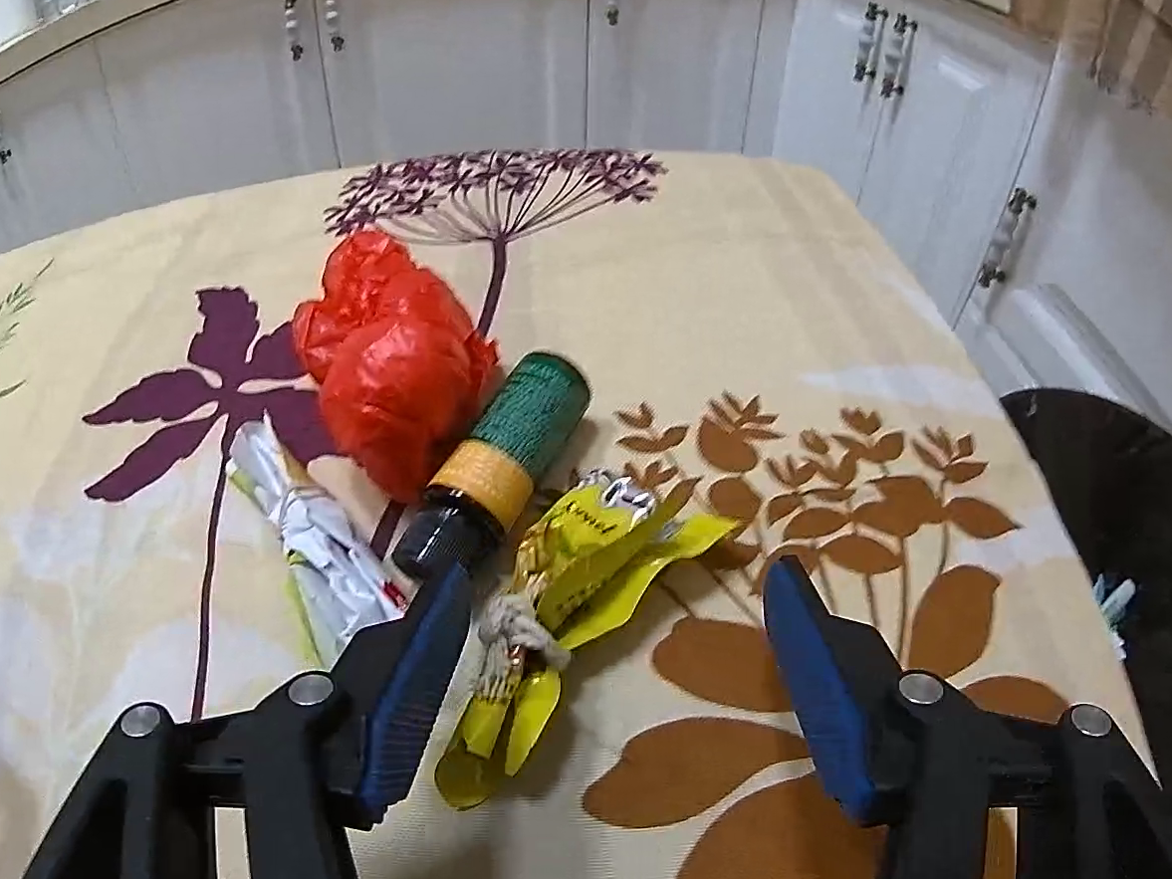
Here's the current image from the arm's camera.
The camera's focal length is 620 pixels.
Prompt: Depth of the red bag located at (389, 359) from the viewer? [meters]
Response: 0.141 m

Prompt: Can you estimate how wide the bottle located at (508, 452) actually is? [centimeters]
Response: 2.1 cm

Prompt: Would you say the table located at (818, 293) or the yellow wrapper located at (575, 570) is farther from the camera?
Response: The table

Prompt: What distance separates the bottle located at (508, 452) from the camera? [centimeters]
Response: 14.9 cm

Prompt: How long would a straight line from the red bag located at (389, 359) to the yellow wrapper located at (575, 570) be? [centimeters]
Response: 6.7 cm

